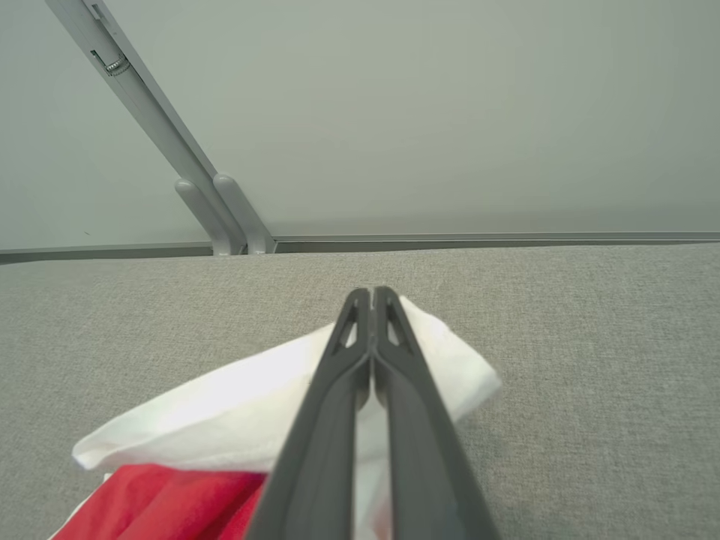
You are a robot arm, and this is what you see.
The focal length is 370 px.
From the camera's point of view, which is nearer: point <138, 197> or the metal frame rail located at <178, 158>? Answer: metal frame rail located at <178, 158>
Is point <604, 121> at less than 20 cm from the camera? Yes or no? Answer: No
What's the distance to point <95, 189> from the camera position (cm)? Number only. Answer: 62.4
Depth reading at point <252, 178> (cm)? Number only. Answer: 55.7
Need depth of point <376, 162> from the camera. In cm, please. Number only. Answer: 49.2
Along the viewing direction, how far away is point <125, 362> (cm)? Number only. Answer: 23.8
